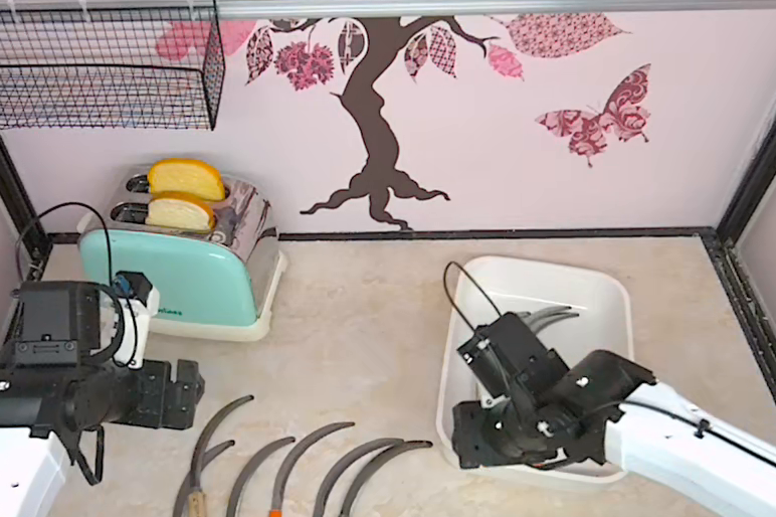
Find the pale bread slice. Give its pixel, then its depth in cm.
(177, 211), 99.7 cm
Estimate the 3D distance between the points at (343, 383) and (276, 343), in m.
0.123
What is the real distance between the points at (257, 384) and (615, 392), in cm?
60.6
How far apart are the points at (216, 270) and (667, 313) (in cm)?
69.6
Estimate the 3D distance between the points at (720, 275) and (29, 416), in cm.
109.1
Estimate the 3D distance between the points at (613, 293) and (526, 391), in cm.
50.9
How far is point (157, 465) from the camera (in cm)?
97.7
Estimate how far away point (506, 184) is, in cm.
122.8
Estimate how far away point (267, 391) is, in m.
1.049
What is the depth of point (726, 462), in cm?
50.7
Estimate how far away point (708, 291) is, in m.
1.178
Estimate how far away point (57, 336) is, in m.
0.586
